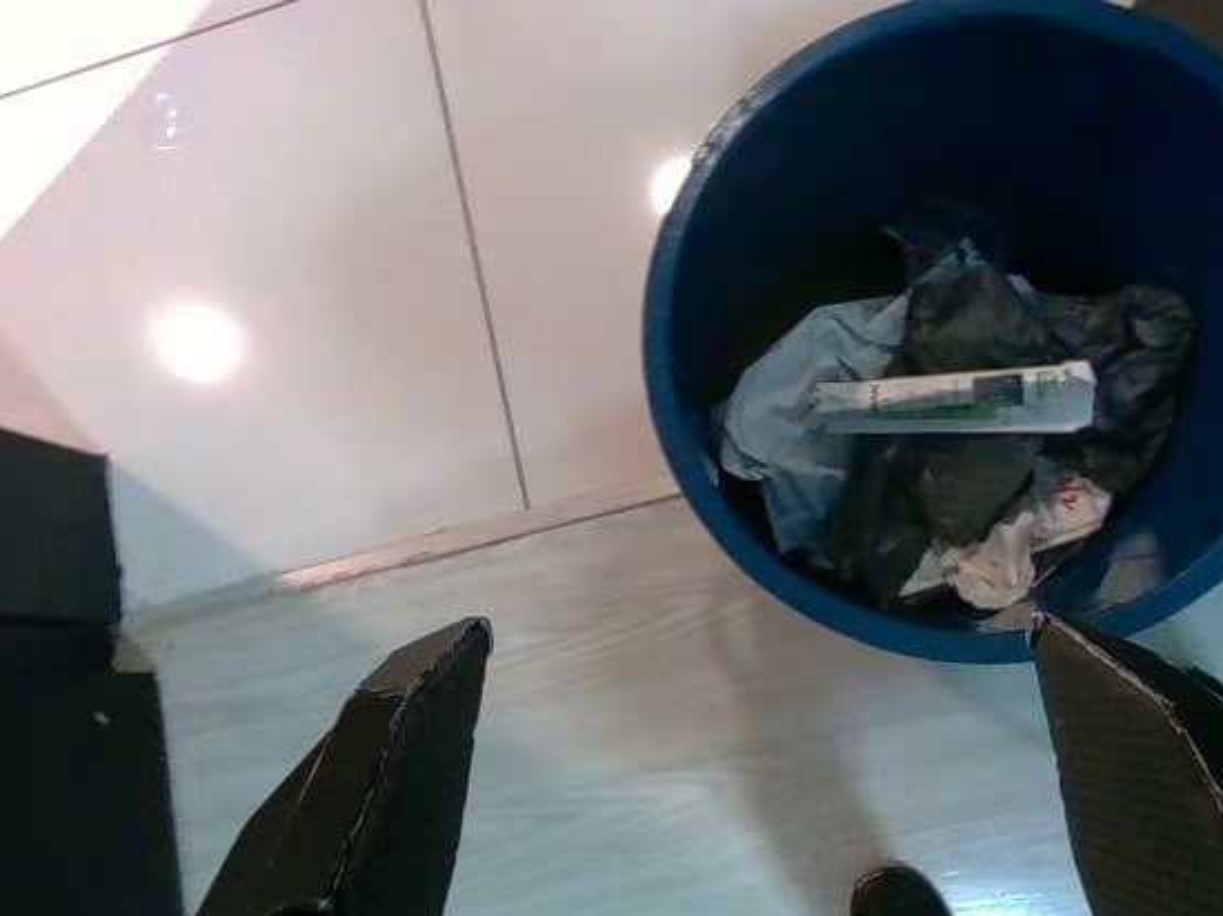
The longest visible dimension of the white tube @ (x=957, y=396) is 5.5 inches.
